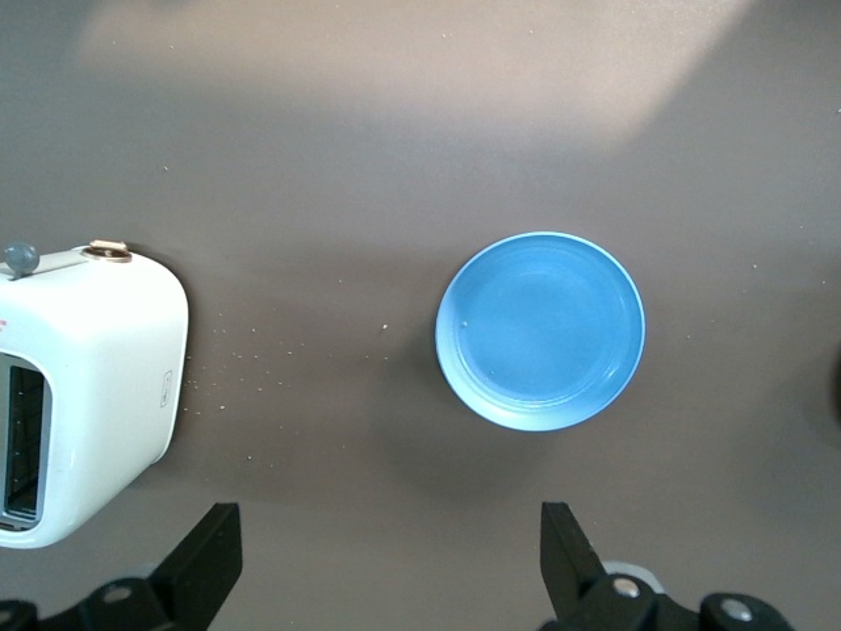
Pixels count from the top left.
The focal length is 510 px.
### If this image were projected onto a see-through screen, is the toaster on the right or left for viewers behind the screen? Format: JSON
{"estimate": "right"}

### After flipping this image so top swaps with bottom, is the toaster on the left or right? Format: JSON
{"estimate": "left"}

